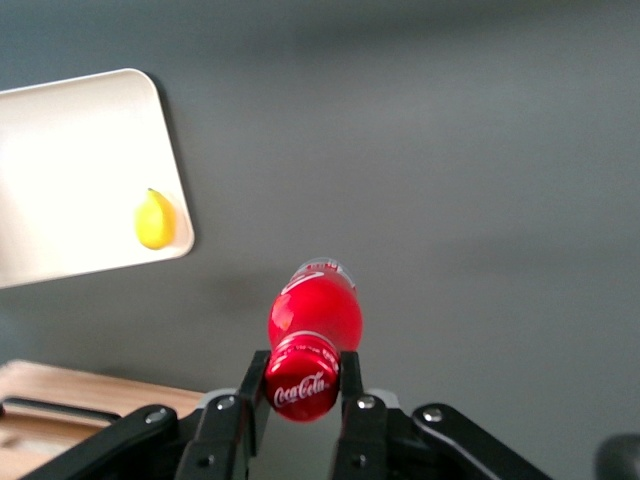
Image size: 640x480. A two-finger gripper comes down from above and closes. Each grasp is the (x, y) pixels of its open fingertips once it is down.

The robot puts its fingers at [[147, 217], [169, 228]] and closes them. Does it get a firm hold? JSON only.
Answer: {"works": false, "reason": "too_narrow"}

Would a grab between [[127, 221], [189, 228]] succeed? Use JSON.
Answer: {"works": true}

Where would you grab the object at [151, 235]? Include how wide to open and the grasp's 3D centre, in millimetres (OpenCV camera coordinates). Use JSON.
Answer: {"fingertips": [[130, 219], [187, 222]], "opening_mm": 82, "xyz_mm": [-239, -28, 554]}

